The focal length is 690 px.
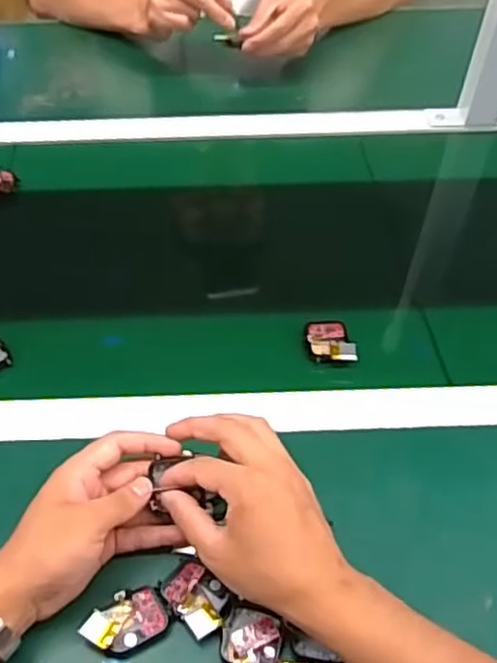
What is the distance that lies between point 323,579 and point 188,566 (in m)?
0.102

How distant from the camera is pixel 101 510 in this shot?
41.2 cm

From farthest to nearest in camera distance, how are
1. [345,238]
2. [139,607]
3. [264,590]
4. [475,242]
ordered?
[345,238] → [475,242] → [139,607] → [264,590]

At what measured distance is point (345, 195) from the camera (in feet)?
3.651

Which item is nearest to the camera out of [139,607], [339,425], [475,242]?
[139,607]

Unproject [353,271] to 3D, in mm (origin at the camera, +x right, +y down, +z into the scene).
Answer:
(166, -90, 1141)

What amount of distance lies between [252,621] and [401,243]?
749 millimetres

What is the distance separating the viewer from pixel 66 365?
586mm

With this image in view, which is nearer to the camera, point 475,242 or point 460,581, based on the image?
point 460,581

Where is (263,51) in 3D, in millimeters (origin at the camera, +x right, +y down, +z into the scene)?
(15, -329, 881)

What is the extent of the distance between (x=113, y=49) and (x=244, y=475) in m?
0.778

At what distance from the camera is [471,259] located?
945 mm

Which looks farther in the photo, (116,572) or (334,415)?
(334,415)

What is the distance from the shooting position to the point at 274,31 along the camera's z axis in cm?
87.5

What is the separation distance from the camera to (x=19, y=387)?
0.575 m

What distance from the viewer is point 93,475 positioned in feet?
1.400

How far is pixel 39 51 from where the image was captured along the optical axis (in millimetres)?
1035

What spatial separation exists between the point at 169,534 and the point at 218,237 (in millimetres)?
852

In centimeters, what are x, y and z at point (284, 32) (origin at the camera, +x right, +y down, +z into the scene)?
(3.9, -34.7, 87.4)

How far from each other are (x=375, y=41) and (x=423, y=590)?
0.872 metres

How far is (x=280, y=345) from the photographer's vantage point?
2.022 ft

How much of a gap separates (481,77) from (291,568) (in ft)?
2.111
